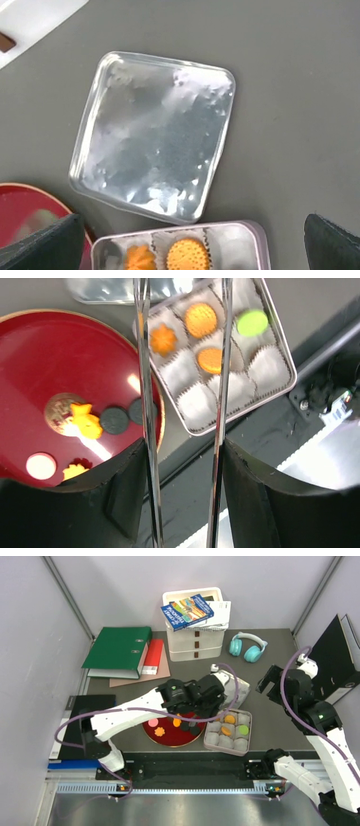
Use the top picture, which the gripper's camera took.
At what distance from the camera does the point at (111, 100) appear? 0.49 meters
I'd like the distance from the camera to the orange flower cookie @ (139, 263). 0.41 meters
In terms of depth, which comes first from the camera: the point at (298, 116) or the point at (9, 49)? the point at (298, 116)
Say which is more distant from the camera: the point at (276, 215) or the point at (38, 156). the point at (38, 156)
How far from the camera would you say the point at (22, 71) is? 0.55 meters
